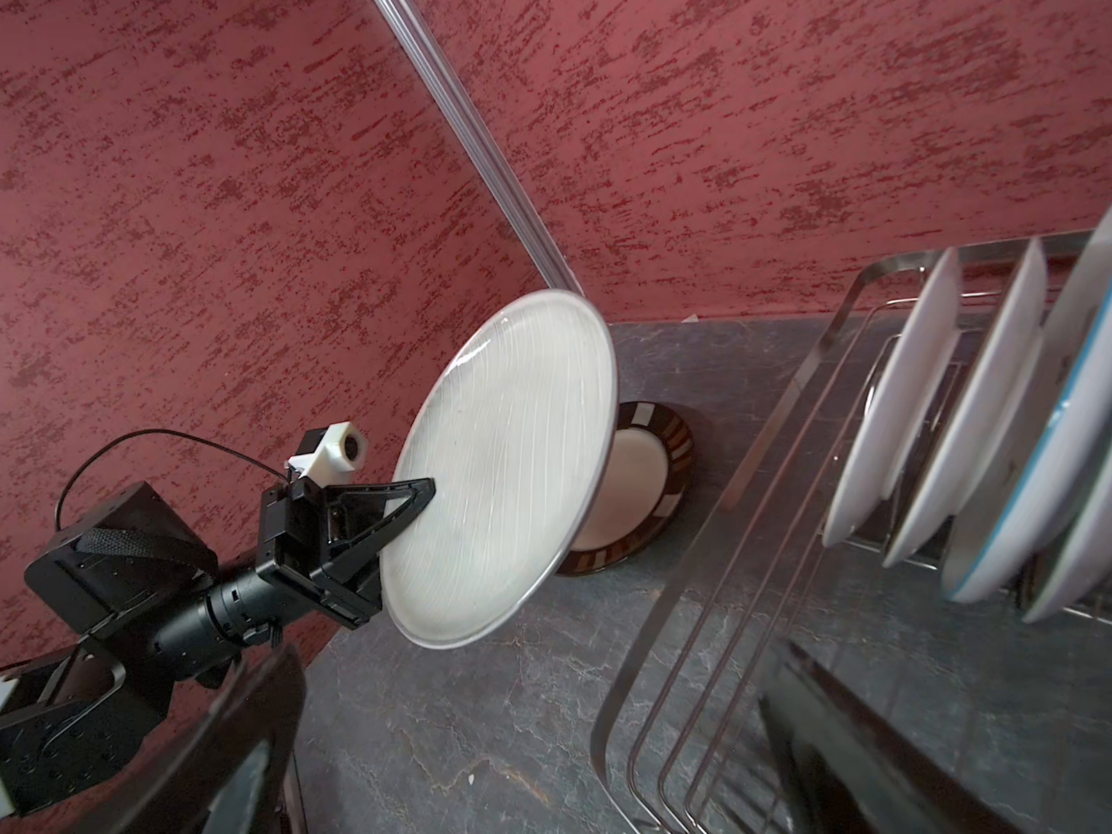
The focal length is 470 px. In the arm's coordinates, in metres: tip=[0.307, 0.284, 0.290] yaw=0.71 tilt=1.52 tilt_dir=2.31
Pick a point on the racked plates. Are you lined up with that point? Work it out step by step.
Racked plates: at (994, 434)
Where the gripper would land, going straight down: below the image
Gap right in the image ≈ 0.165 m
Gap up in the image ≈ 0.126 m
Image right, in the arm's axes = (cos(yaw), sin(yaw)) = (cos(0.71), sin(0.71)) = (0.758, 0.652)
Image up, in the arm's axes = (-sin(yaw), cos(yaw)) = (-0.652, 0.758)
Move = gap right × image right + gap up × image up = 0.165 × (0.758, 0.652) + 0.126 × (-0.652, 0.758) = (0.043, 0.203) m
New position = tip + move = (0.307, 0.284) + (0.043, 0.203) = (0.350, 0.487) m
Length of the move = √(0.043² + 0.203²) = 0.208 m
Lined up (within 0.02 m)? 0.208 ≥ 0.02, so no
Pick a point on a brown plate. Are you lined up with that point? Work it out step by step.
Brown plate: at (643, 490)
Where the gripper would land, going straight down: below the image
Gap right in the image ≈ -0.021 m
Gap up in the image ≈ 0.324 m
Image right, in the arm's axes = (cos(yaw), sin(yaw)) = (cos(0.71), sin(0.71)) = (0.758, 0.652)
Image up, in the arm's axes = (-sin(yaw), cos(yaw)) = (-0.652, 0.758)
Move = gap right × image right + gap up × image up = -0.021 × (0.758, 0.652) + 0.324 × (-0.652, 0.758) = (-0.227, 0.232) m
New position = tip + move = (0.307, 0.284) + (-0.227, 0.232) = (0.080, 0.516) m
Length of the move = √((-0.227)² + 0.232²) = 0.325 m
Lined up (within 0.02 m)? 0.325 ≥ 0.02, so no
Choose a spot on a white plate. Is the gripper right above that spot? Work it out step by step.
White plate: at (502, 469)
Where the gripper would land, going straight down: below the image
Gap right in the image ≈ -0.055 m
Gap up in the image ≈ 0.167 m
Image right, in the arm's axes = (cos(yaw), sin(yaw)) = (cos(0.71), sin(0.71)) = (0.758, 0.652)
Image up, in the arm's axes = (-sin(yaw), cos(yaw)) = (-0.652, 0.758)
Move = gap right × image right + gap up × image up = -0.055 × (0.758, 0.652) + 0.167 × (-0.652, 0.758) = (-0.151, 0.091) m
New position = tip + move = (0.307, 0.284) + (-0.151, 0.091) = (0.156, 0.375) m
Length of the move = √((-0.151)² + 0.091²) = 0.176 m
Lined up (within 0.02 m)? 0.176 ≥ 0.02, so no
